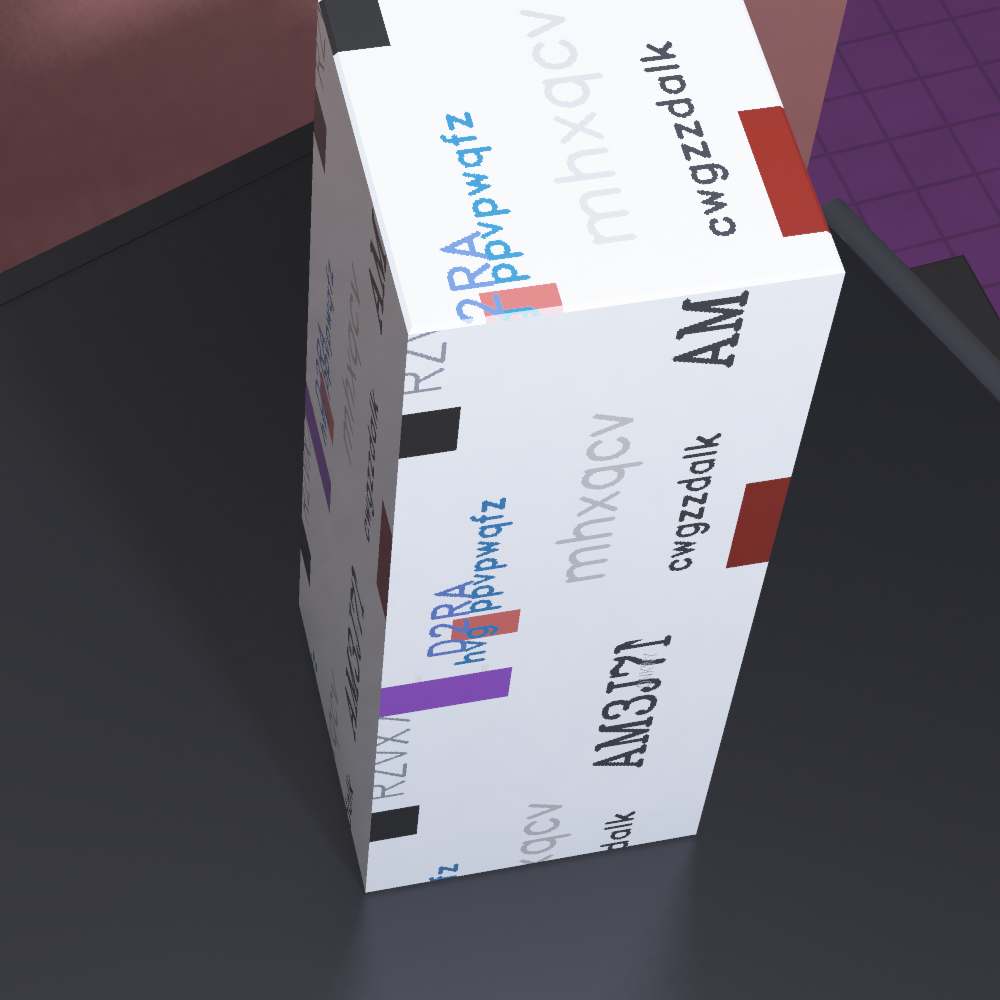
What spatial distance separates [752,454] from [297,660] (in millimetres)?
167

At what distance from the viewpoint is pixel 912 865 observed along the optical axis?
0.634 metres

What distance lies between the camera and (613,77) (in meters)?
0.497

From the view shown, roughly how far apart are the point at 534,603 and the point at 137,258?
208 mm

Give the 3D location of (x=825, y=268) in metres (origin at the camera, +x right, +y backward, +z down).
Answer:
(0.052, -0.477, -0.037)

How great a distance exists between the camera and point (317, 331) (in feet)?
1.852

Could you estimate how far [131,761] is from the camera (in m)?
0.635

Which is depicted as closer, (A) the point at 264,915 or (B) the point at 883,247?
(A) the point at 264,915

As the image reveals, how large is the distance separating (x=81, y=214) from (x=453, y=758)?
59.6 centimetres

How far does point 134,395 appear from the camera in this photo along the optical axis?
0.688m

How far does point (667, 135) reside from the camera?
1.610 feet

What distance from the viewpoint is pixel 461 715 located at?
0.568m

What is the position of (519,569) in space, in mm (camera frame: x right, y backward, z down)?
(3, -529, 12)

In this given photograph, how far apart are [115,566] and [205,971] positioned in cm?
10.0

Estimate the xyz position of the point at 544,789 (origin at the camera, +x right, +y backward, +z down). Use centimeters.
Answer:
(0.9, -60.1, 5.8)

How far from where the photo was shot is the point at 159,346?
697 millimetres

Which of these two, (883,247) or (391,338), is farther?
(883,247)

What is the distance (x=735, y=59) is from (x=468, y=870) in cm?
19.9

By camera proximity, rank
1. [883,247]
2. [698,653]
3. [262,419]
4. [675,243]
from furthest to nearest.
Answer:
[883,247] > [262,419] > [698,653] > [675,243]

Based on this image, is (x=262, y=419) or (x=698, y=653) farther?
(x=262, y=419)

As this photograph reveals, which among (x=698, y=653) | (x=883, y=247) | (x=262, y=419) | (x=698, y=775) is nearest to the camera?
(x=698, y=653)

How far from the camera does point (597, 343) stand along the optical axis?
478 millimetres

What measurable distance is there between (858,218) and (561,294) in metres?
0.341
